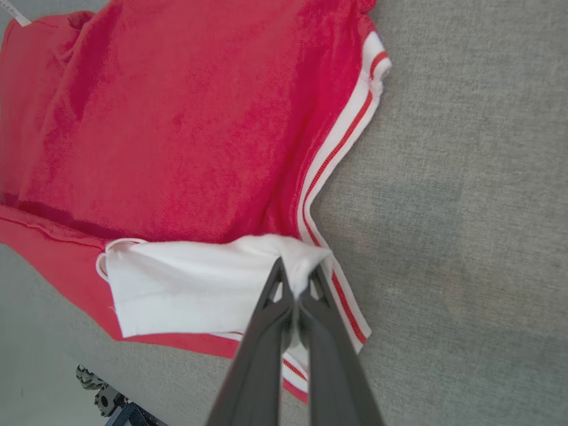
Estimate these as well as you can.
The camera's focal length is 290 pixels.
For the spot at pixel x=544, y=102 versus the spot at pixel x=93, y=173, the deeper object is the spot at pixel x=93, y=173.
The estimated depth of the spot at pixel x=296, y=134 from the camera is 16.4 centimetres.
The spot at pixel x=524, y=317 sits 12.8 centimetres from the camera.
Of the spot at pixel x=45, y=59 and the spot at pixel x=202, y=237, the one sitting further away is the spot at pixel x=45, y=59.
In this image, the depth of the spot at pixel x=363, y=177 is roughly 15.6 centimetres.
The distance of the spot at pixel x=93, y=173 from the spot at pixel x=296, y=134 is about 17.5 centimetres.
The spot at pixel x=202, y=237 and the spot at pixel x=363, y=177 sit about 10.5 centimetres from each other.
